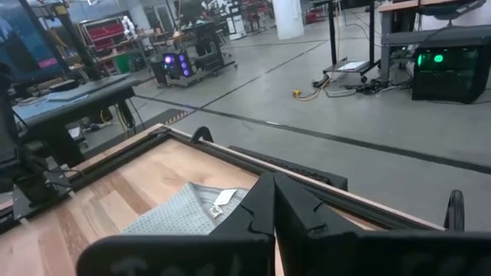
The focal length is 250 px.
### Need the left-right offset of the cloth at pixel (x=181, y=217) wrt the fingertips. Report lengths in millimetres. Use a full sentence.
Centering the tool tip on the cloth at pixel (x=181, y=217) calls for a sideways translation of 130 mm left.

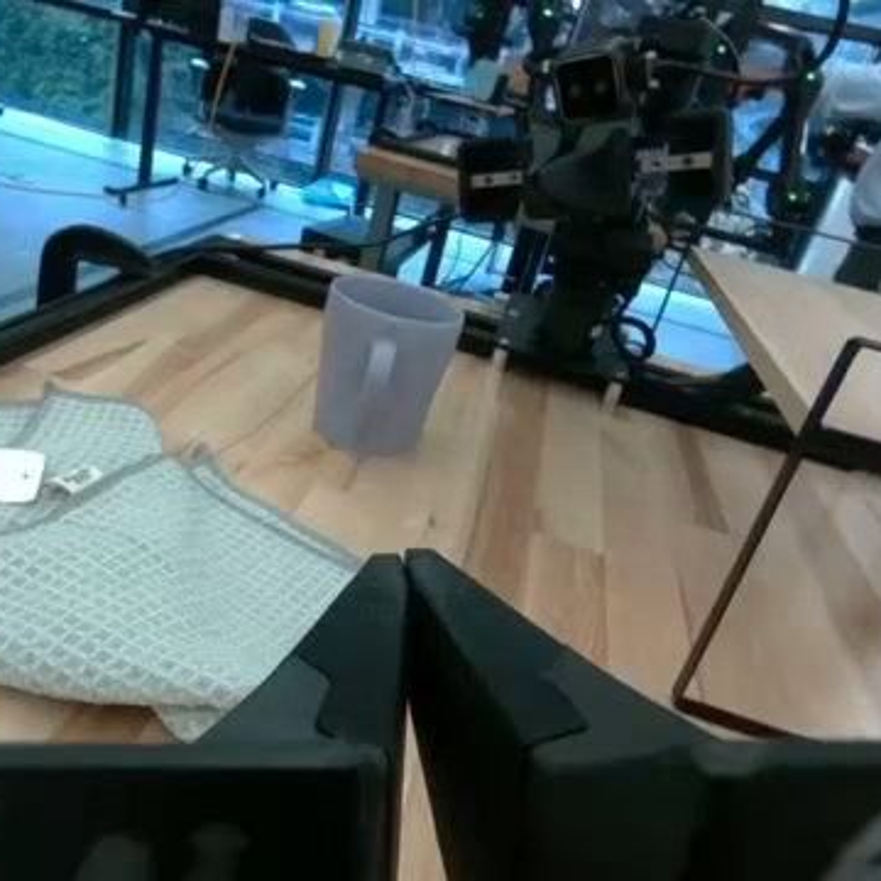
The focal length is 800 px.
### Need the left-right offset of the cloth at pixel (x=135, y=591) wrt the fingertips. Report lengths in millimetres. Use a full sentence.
Centering the tool tip on the cloth at pixel (x=135, y=591) calls for a sideways translation of 87 mm left.

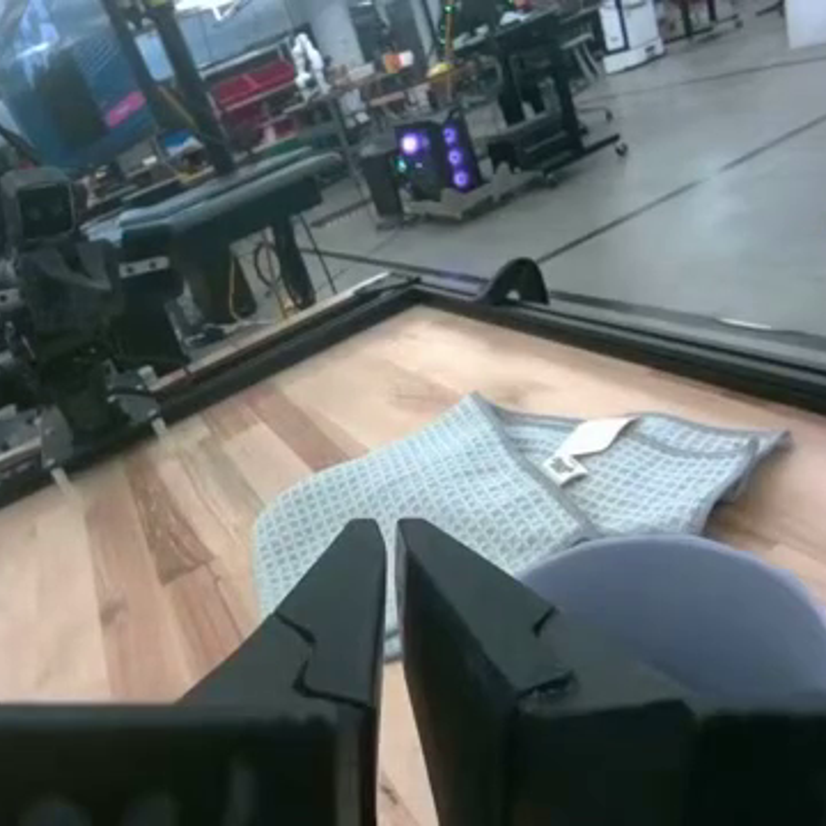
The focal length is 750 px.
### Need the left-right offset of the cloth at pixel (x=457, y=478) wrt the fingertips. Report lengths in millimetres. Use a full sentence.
Centering the tool tip on the cloth at pixel (x=457, y=478) calls for a sideways translation of 72 mm right.

